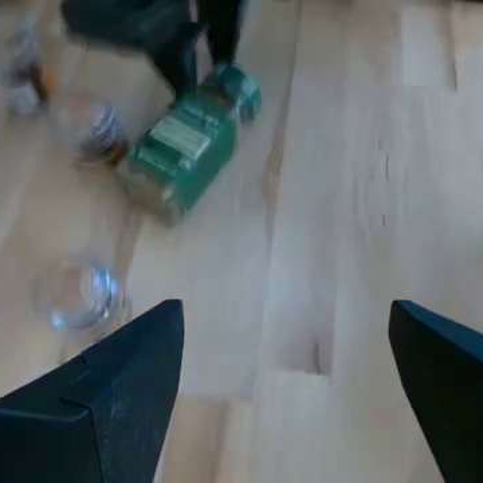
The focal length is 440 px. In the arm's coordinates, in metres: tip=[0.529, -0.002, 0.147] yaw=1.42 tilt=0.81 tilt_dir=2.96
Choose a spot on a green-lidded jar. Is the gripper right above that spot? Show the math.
Green-lidded jar: pixel (173, 163)
Going straight down, the gripper lands at: (258, 395)
Gap right in the picture: about -0.052 m
Gap up in the picture: about 0.128 m
Picture right, in the arm's axes = (cos(yaw), sin(yaw)) = (cos(1.42), sin(1.42)) = (0.150, 0.989)
Picture up, in the arm's axes = (-sin(yaw), cos(yaw)) = (-0.989, 0.150)
Move = gap right * picture right + gap up * picture up = -0.052 * (0.150, 0.989) + 0.128 * (-0.989, 0.150) = (-0.134, -0.032) m
Target = tip + move = (0.529, -0.002) + (-0.134, -0.032) = (0.395, -0.034) m
Distance to move = sqrt((-0.134)^2 + (-0.032)^2) = 0.138 m
Lined up (within 0.02 m)? 0.138 >= 0.02, so no
